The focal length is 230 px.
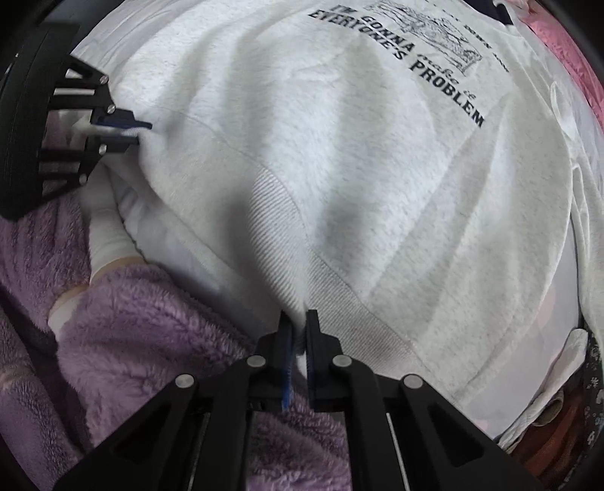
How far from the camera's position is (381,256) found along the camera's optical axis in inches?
5.53

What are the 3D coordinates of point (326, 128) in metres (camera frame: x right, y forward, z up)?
(0.018, 0.139, 0.084)

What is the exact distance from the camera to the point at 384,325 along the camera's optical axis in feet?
0.468

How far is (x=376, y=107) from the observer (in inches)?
5.27

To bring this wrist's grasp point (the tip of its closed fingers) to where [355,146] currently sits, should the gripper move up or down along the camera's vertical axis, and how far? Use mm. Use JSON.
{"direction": "up", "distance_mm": 108}

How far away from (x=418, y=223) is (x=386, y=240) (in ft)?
0.090

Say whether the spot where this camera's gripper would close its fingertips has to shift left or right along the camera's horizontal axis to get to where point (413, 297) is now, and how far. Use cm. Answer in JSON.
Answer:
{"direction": "right", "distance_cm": 7.7}

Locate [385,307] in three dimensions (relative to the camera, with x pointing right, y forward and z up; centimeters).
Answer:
(5.7, 14.2, -3.6)

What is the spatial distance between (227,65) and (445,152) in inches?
7.47

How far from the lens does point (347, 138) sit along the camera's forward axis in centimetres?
14.0

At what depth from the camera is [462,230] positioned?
5.59 inches

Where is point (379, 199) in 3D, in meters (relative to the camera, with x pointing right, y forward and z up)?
(0.052, 0.139, 0.034)

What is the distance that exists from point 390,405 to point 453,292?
12.3cm

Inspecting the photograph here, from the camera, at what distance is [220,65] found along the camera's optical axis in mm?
141

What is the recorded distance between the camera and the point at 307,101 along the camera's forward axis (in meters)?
0.139

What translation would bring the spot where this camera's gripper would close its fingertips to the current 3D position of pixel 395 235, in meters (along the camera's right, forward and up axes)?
(0.061, 0.011, 0.048)

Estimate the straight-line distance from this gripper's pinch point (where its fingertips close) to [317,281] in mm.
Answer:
27

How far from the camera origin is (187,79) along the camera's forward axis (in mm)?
141

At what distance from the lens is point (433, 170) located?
0.134 m

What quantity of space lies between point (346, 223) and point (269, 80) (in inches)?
4.94

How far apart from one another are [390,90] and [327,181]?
0.094m

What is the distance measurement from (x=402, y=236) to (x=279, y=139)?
0.102 meters
